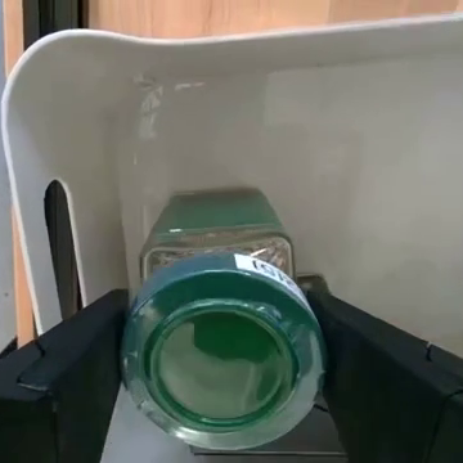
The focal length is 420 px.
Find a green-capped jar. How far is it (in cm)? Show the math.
Pixel: (223, 347)
Edges: (122, 351), (324, 351)
Size in pixels = 324 - 122 = 202 px
Real size: about 4.2 cm
Depth = focal length * real size / size in pixels = 420 * 4.2 / 202 = 8.7 cm
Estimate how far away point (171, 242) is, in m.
0.115
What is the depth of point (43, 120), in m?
0.120
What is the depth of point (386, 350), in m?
0.072
